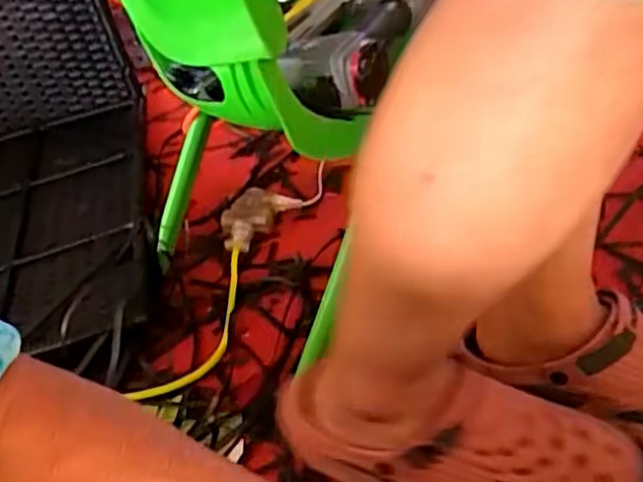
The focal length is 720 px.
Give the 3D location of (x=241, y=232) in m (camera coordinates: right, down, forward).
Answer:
(-0.111, -0.012, 0.997)

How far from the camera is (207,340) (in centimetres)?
90.3

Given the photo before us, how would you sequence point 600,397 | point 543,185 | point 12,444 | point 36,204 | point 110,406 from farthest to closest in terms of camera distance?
point 36,204 → point 600,397 → point 543,185 → point 110,406 → point 12,444

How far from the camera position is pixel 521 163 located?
351 mm

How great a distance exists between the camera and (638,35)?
30.1cm

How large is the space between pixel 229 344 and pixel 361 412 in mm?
297

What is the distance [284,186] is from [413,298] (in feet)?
2.061

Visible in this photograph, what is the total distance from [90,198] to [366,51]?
701 millimetres

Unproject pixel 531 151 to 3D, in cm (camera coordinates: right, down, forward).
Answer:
(9.9, -4.2, 34.5)

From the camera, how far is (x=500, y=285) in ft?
1.395

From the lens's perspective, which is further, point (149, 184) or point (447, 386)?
point (149, 184)

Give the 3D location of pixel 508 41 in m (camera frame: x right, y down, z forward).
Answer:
(0.078, -0.084, 0.307)

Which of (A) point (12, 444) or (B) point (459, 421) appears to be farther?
(B) point (459, 421)

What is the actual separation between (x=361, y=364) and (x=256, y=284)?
0.376 m

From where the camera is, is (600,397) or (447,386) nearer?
(447,386)

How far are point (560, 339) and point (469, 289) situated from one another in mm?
261

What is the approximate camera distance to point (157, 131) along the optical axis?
1344 mm

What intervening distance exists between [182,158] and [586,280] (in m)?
0.550

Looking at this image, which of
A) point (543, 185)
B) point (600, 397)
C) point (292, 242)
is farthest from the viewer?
point (292, 242)

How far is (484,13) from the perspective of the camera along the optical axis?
0.302 m

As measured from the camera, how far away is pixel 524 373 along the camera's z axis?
678 mm

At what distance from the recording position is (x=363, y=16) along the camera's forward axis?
2.590 ft

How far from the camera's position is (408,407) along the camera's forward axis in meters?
0.584
